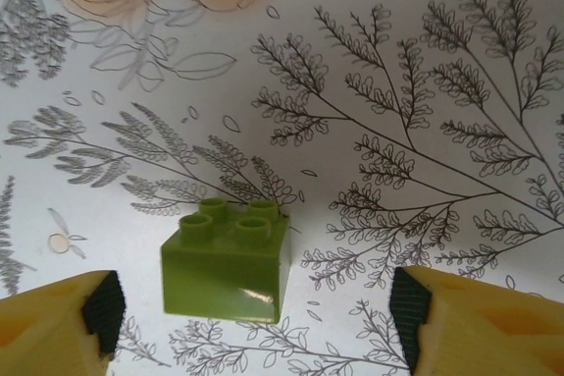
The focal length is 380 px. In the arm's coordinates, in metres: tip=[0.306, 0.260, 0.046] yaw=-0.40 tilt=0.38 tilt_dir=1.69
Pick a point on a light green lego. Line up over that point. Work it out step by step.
Light green lego: at (225, 268)
Spot straight below the gripper: (259, 281)
Error right in the image ≈ -0.009 m
Error up in the image ≈ 0.003 m
Image right, in the arm's axes = (cos(yaw), sin(yaw)) = (cos(-0.40), sin(-0.40)) = (0.921, -0.389)
Image up, in the arm's axes = (-sin(yaw), cos(yaw)) = (0.389, 0.921)
Move = error right · image right + error up · image up = -0.009 · (0.921, -0.389) + 0.003 · (0.389, 0.921) = (-0.007, 0.006) m
Target = tip + move = (0.306, 0.260) + (-0.007, 0.006) = (0.299, 0.266) m
Length of the move = √((-0.007)² + 0.006²) = 0.009 m
Lined up already (within 0.02 m)? 0.009 < 0.02, so yes
